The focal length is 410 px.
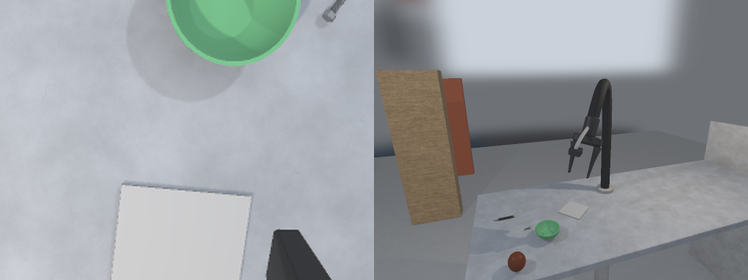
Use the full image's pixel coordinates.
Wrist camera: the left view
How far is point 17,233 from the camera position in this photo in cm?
31.0

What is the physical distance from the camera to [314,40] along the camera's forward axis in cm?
34.0

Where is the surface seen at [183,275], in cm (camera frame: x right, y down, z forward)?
(-0.4, 11.2, 33.4)

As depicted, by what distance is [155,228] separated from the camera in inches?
12.82

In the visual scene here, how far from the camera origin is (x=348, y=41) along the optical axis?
346mm

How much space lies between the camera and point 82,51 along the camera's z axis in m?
0.307

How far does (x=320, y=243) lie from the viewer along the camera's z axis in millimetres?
359

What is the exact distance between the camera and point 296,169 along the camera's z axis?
0.348m

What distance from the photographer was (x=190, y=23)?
12.33 inches

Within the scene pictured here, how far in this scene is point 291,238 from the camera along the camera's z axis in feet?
0.303
